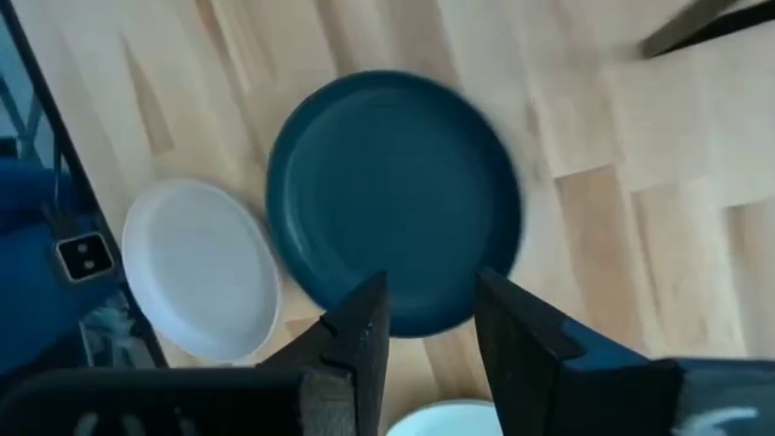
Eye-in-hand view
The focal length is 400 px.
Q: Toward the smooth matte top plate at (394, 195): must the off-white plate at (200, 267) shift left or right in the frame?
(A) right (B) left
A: (A)
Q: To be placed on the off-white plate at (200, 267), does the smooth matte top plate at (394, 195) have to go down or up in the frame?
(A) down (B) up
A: (A)
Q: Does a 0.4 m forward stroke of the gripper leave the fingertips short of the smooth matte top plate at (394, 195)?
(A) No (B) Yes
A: (A)
